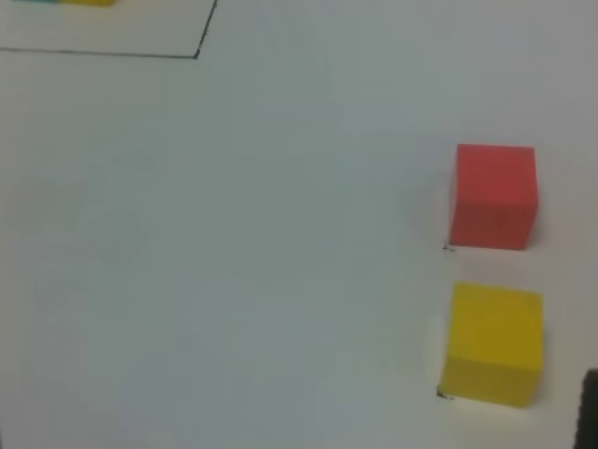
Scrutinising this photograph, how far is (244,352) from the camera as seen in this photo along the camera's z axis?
40.4cm

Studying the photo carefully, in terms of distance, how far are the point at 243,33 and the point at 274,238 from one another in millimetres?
188

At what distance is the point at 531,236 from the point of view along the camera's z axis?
444 mm

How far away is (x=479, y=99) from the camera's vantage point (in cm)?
51.3

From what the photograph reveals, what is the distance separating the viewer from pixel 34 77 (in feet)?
1.789

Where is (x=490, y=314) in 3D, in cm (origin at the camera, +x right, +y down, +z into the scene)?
(8.8, 4.1, 36.9)

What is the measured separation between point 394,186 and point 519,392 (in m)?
0.148

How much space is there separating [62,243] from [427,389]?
0.220 m

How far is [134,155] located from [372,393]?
217mm

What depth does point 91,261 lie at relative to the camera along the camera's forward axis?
44.4 cm

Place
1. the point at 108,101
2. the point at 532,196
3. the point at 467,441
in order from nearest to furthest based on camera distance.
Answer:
the point at 467,441
the point at 532,196
the point at 108,101

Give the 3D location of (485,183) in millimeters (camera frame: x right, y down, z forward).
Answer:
(96, -21, 416)

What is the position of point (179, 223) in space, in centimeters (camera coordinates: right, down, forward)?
(-7.0, 0.0, 45.8)

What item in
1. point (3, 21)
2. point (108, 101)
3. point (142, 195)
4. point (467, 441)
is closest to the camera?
point (467, 441)

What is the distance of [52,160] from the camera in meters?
0.495

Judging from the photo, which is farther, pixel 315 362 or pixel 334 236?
pixel 334 236

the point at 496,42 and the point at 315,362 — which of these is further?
the point at 496,42

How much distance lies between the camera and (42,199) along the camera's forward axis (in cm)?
47.5

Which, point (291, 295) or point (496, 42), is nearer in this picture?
point (291, 295)

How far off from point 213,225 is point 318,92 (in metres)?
0.126

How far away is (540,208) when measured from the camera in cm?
45.6

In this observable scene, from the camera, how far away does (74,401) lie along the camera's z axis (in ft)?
1.280

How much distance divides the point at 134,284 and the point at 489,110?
246mm
